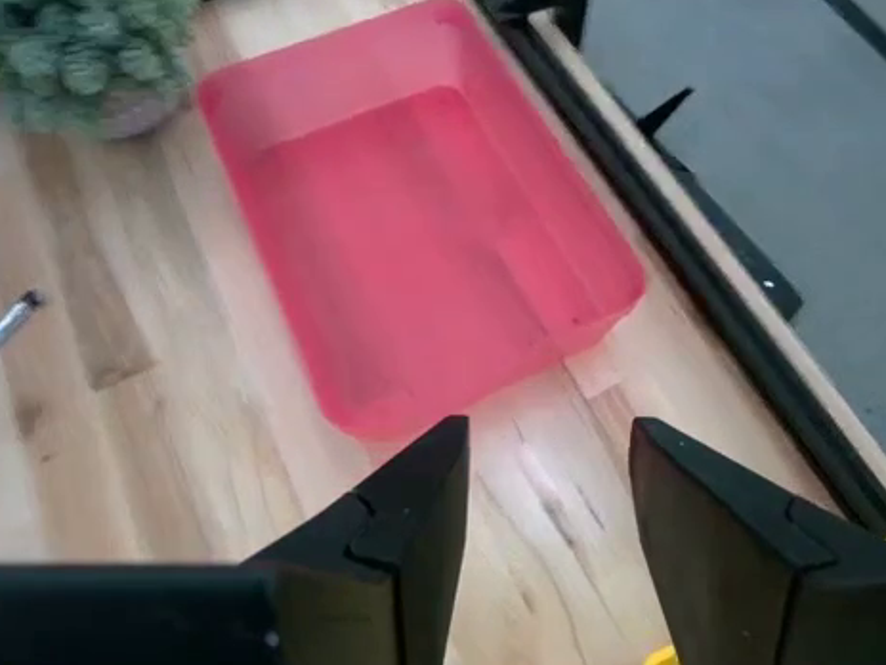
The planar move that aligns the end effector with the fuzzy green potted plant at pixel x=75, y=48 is twenty-four centimetres left and eight centimetres up.
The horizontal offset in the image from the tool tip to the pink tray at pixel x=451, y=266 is four centimetres left.
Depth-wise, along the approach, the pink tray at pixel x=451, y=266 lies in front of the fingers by thirty-one centimetres.
